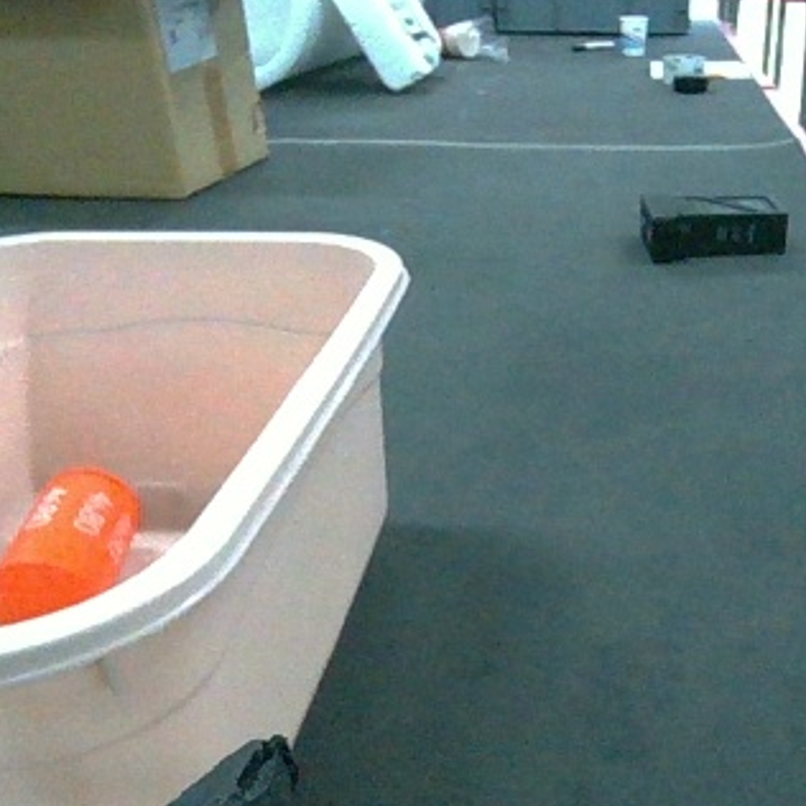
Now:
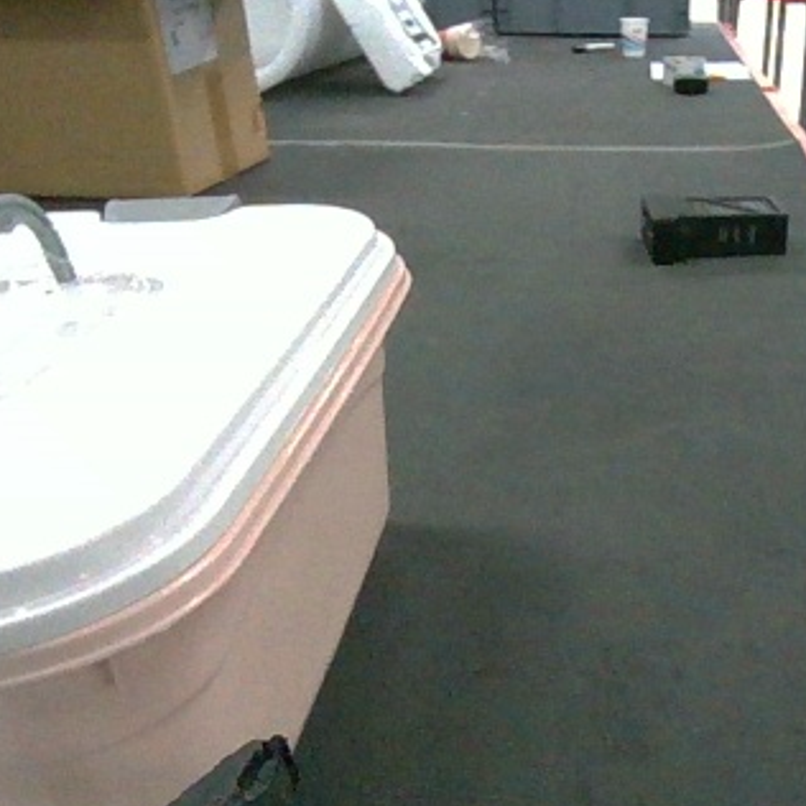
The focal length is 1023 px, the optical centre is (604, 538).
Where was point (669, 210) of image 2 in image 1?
[668, 209]
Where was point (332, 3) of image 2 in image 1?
[332, 2]
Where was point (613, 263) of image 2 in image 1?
[612, 262]
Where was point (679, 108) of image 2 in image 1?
[679, 107]
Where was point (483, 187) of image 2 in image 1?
[482, 186]
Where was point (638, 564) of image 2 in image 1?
[637, 564]
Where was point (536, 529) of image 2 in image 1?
[534, 528]
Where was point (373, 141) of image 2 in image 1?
[372, 139]
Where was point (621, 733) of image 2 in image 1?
[618, 733]
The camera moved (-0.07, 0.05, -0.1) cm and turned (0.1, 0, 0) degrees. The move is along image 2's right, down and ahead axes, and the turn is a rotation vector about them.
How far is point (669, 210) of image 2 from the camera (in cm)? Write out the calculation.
Same point in image 1: (668, 209)
Lens distortion: small
Corrected for the turn = (668, 209) rotated by (-0.1, 0, 0) degrees = (668, 211)
Parallax in x = 668 - 669 = -1 px, too small to triangulate
Depth ~ 100.9 cm
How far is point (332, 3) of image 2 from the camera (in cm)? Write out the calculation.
Same point in image 1: (332, 2)
Lens distortion: small
Corrected for the turn = (332, 2) rotated by (-0.1, 0, 0) degrees = (332, 4)
Parallax in y = 4 - 3 = 1 px, too small to triangulate
Depth ~ 189.3 cm
